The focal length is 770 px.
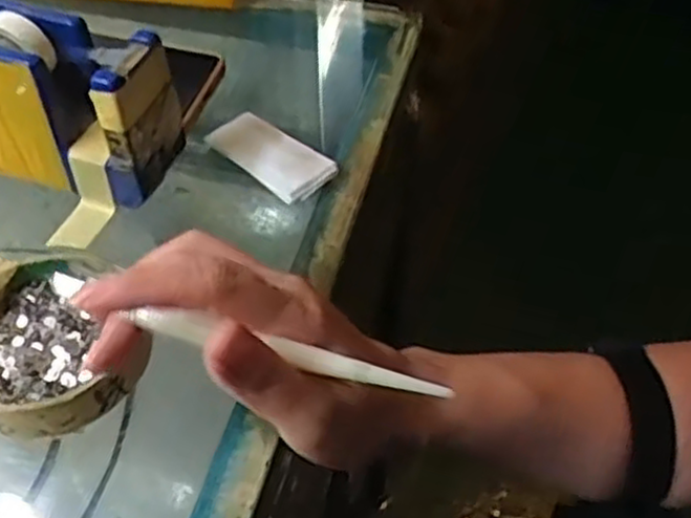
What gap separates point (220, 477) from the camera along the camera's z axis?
310 millimetres

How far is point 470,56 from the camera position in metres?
1.14

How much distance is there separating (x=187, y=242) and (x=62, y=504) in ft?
0.78

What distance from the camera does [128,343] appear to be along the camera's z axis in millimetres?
289

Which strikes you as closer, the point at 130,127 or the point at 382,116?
the point at 130,127

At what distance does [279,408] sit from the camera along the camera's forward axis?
265 millimetres

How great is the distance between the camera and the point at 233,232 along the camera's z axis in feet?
2.21

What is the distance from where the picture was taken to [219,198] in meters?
0.66

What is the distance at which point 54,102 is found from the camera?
1.226 ft

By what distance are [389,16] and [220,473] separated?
0.35m

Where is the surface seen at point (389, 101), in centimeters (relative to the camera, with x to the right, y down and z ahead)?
(2.7, -9.5, 46.4)

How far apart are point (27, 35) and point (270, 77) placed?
26.7 centimetres

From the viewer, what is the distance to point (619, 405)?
0.34 m

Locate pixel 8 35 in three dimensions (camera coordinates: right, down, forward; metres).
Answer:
(-0.159, -0.106, 0.370)

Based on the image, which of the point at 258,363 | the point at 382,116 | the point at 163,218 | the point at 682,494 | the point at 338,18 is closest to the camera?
the point at 258,363

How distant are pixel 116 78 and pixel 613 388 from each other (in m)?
0.26

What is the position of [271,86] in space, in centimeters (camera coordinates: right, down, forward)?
(-6.1, -14.2, 63.8)

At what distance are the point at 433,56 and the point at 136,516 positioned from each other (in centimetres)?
77.4

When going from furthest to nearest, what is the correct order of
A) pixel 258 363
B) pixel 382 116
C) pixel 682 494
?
pixel 382 116 > pixel 682 494 > pixel 258 363

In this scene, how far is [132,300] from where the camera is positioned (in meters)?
0.25

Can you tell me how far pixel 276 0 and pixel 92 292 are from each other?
14.03 inches

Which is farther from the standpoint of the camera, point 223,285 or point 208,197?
point 208,197

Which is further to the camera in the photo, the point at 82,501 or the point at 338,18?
the point at 338,18
